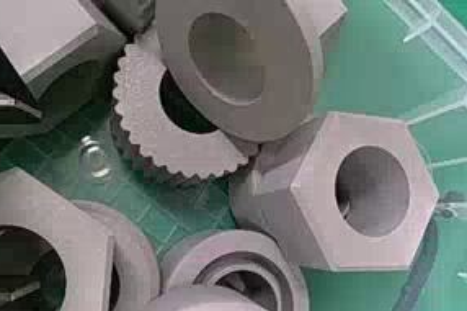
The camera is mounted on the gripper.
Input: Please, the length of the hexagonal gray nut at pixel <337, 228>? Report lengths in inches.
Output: Best guess, 5.0 inches.
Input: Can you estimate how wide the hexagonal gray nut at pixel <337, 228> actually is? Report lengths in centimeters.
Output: The hexagonal gray nut at pixel <337, 228>: about 8.5 centimeters.
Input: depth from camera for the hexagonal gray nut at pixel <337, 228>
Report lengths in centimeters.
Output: Somewhere near 18.5 centimeters.
